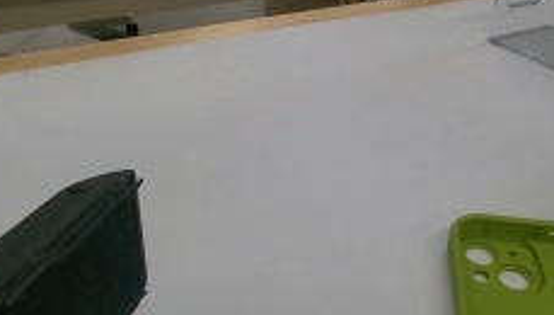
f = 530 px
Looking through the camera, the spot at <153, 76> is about 39.6 centimeters away.
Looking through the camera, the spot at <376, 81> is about 39.0 centimeters away.
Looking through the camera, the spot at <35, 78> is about 39.2 centimeters away.
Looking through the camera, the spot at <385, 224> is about 24.8 centimeters away.
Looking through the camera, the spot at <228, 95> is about 37.0 centimeters away.
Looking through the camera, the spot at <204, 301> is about 20.9 centimeters away.
